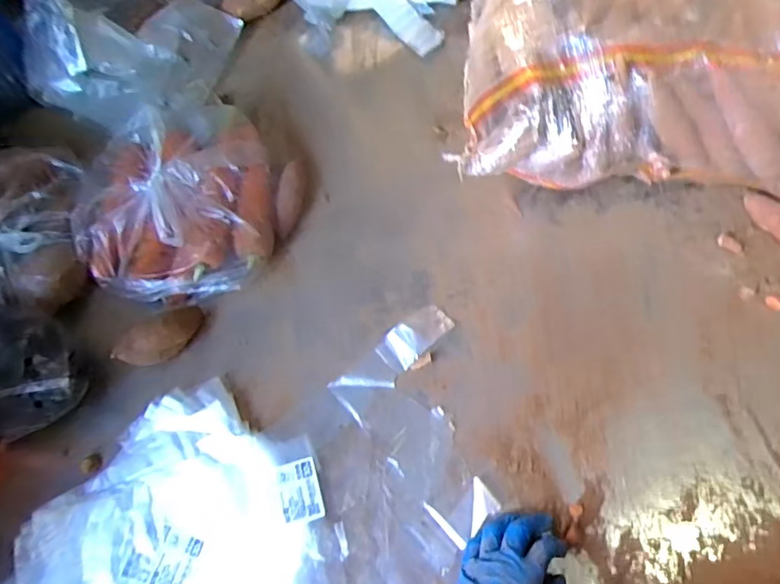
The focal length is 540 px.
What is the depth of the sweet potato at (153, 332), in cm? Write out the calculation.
Edges: (111, 356), (206, 314)
Actual size ≈ 11.1 cm
Size in the image = sqrt((206 - 111)^2 + (356 - 314)^2) = 104 px
Depth = focal length * actual size / size in the image = 540 * 11.1 / 104 = 57.6 cm
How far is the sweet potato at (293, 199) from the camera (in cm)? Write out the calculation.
Edges: (297, 159), (283, 239)
Actual size ≈ 9.7 cm
Size in the image = sqrt((297 - 283)^2 + (239 - 159)^2) = 81 px
Depth = focal length * actual size / size in the image = 540 * 9.7 / 81 = 64.7 cm
